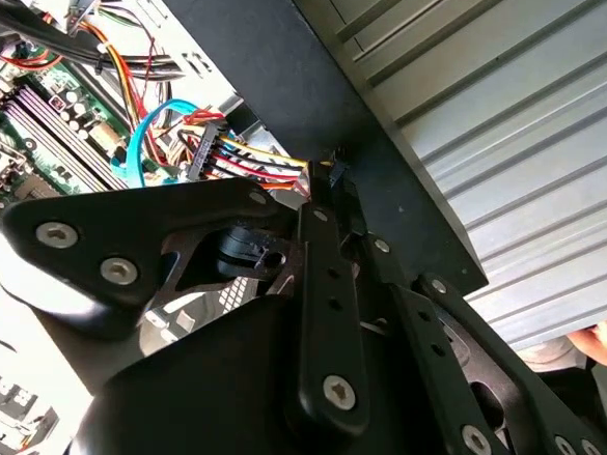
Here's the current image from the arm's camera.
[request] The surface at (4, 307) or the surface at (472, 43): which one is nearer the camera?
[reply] Checking the surface at (4, 307) against the surface at (472, 43), the one with less depth is the surface at (4, 307).
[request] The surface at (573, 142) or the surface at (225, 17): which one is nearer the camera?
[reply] Checking the surface at (573, 142) against the surface at (225, 17), the one with less depth is the surface at (225, 17).
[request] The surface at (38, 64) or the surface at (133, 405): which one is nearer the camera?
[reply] Checking the surface at (38, 64) against the surface at (133, 405), the one with less depth is the surface at (133, 405).
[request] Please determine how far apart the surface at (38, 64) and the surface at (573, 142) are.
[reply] The surface at (38, 64) and the surface at (573, 142) sit about 41.1 centimeters from each other.
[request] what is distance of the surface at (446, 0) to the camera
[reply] The picture puts the surface at (446, 0) at a depth of 27.7 centimeters.
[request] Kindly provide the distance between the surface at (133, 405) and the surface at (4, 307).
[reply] The straight-line distance between the surface at (133, 405) and the surface at (4, 307) is 3.5 centimeters.
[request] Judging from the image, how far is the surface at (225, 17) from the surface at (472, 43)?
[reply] Between the surface at (225, 17) and the surface at (472, 43), the distance is 22.2 centimeters.
